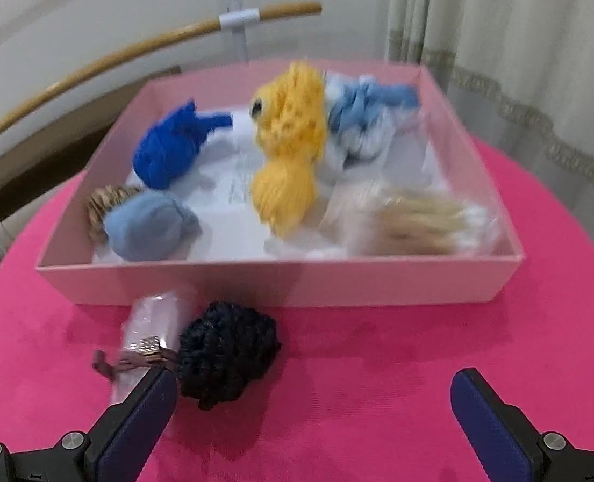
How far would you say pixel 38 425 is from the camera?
130 millimetres

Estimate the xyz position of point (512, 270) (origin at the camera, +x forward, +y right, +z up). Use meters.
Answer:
(0.135, 0.103, -0.011)

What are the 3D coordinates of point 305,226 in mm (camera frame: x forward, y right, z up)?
(196, 5, 9)

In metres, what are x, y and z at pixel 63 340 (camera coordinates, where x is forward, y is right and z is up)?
(0.165, -0.148, -0.058)

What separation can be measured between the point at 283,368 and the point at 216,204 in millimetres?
119

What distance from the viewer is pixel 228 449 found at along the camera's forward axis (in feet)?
0.409

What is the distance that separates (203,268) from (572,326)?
211 millimetres

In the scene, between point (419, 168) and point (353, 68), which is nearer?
point (419, 168)

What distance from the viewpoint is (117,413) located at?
0.237 feet

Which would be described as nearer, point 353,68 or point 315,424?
point 315,424

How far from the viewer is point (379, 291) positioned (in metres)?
0.152

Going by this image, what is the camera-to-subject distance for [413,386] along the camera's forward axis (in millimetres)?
137

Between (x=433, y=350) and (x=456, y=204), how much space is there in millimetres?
72

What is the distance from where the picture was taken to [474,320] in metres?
0.155

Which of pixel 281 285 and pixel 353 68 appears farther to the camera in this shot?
pixel 353 68

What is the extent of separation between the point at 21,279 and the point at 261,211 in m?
0.213

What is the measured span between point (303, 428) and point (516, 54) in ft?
3.367

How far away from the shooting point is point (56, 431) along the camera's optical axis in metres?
0.129

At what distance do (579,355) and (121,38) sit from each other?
4.613 feet

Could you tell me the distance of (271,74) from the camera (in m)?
0.276

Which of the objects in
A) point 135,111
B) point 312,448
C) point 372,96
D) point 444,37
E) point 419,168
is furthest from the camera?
point 444,37

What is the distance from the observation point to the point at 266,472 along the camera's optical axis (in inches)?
4.63

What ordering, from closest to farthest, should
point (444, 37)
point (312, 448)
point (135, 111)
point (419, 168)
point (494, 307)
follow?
1. point (312, 448)
2. point (494, 307)
3. point (419, 168)
4. point (135, 111)
5. point (444, 37)
